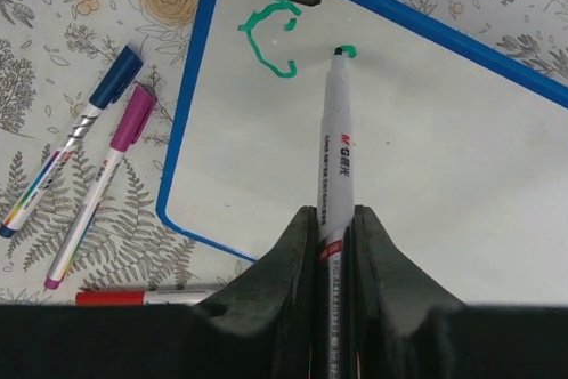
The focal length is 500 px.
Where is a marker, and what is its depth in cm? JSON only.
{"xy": [126, 65], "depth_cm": 30.3}
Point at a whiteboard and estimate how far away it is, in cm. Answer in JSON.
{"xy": [543, 202], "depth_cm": 23.1}
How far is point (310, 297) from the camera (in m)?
0.103
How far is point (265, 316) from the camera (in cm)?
6.9
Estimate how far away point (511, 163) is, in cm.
21.3
